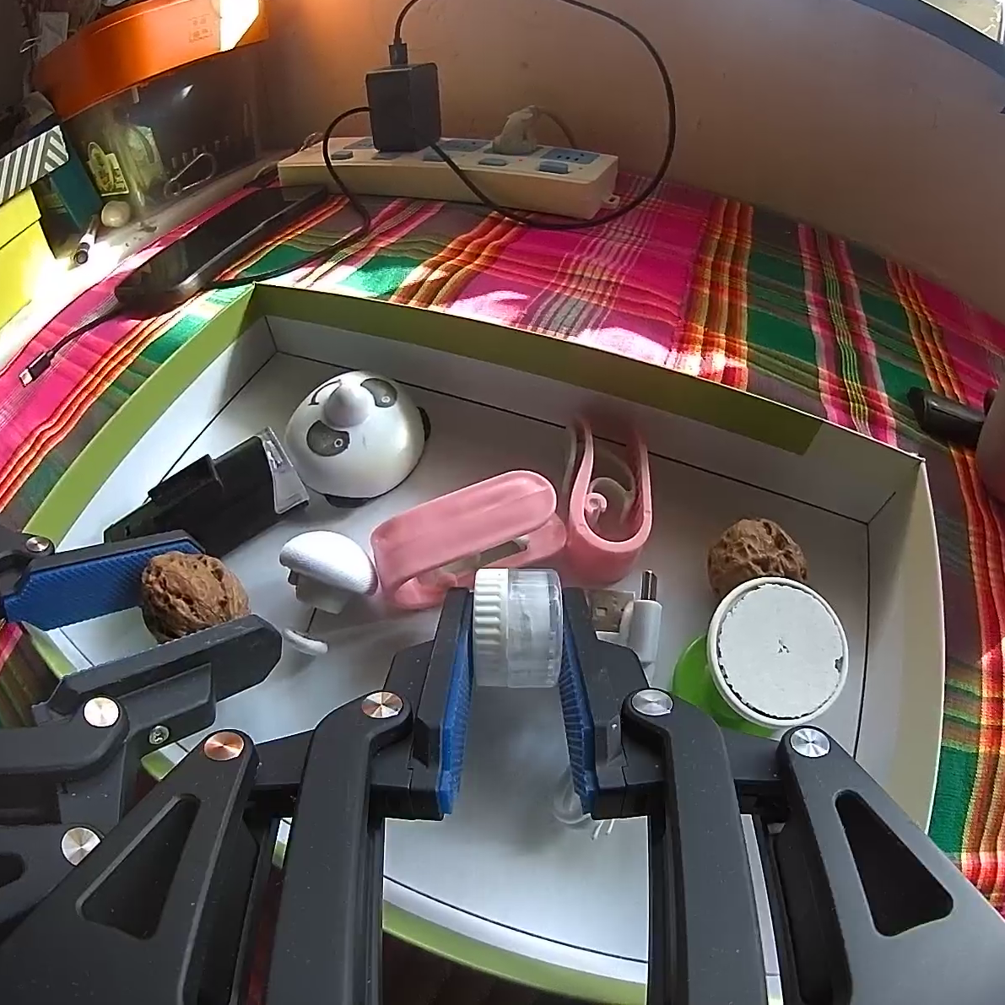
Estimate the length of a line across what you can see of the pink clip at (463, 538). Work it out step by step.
Real size ≈ 4.6 cm
Edge pixels: (378, 575), (556, 500)
Size in the image = √((556 - 378)² + (575 - 500)²) = 193 px
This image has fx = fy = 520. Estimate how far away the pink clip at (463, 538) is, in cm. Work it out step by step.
Depth = focal length × real size / size in the image = 520 × 4.6 / 193 = 12.4 cm
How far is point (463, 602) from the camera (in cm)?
11.1
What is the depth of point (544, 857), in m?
0.093
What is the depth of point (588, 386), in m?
0.153
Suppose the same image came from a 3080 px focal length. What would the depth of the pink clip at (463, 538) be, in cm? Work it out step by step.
Depth = focal length × real size / size in the image = 3080 × 4.6 / 193 = 73.4 cm
